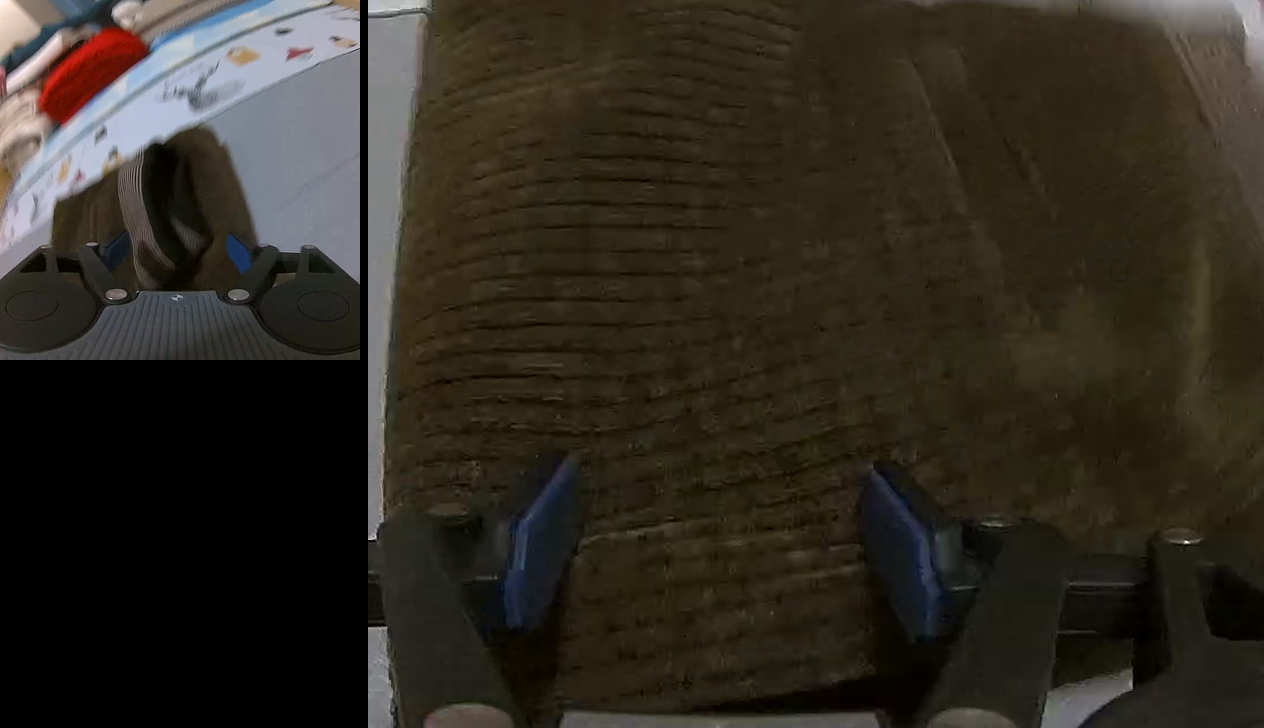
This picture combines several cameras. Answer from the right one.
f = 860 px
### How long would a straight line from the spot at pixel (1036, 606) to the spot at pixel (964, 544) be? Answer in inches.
0.8 in

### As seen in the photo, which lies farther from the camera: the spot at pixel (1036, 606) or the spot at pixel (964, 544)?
the spot at pixel (964, 544)

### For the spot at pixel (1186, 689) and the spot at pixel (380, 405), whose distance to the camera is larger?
the spot at pixel (380, 405)

